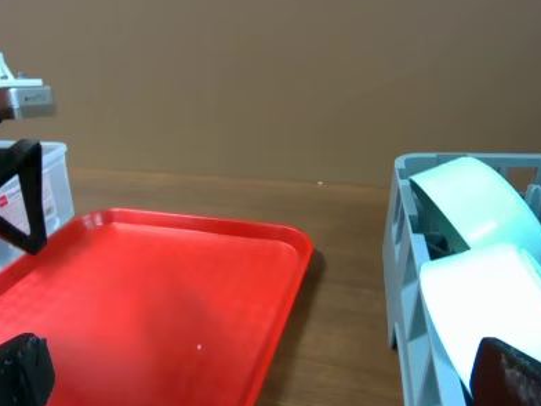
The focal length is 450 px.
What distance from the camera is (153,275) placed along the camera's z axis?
0.451 m

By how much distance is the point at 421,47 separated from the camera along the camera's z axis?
531 millimetres

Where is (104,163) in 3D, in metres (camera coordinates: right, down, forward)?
(-0.277, -0.066, 0.736)

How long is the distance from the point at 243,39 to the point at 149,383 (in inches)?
17.10

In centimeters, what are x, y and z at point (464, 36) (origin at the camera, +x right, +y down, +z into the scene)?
(22.2, -19.1, 51.4)

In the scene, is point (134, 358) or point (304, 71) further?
point (304, 71)

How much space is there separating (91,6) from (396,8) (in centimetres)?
41.7

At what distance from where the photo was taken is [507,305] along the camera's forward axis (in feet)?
0.670

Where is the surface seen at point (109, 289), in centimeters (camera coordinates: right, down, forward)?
(-15.8, 8.4, 43.5)

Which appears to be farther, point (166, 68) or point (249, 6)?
point (166, 68)

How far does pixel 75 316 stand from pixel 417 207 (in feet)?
1.016

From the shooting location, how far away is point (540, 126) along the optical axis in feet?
1.750

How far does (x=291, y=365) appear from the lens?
340mm

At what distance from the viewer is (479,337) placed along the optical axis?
0.200 m

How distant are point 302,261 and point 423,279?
0.705 ft

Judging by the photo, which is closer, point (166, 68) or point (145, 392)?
point (145, 392)

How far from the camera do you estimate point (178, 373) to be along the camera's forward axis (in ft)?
1.104

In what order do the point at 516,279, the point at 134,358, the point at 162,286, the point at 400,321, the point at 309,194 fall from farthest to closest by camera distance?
the point at 309,194 → the point at 162,286 → the point at 134,358 → the point at 400,321 → the point at 516,279

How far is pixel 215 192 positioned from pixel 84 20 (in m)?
0.315

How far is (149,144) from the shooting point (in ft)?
2.278

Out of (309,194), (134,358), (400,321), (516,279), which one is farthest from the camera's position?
(309,194)

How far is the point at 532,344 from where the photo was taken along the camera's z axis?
19.1 cm

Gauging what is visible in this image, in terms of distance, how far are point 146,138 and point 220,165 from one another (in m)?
0.125
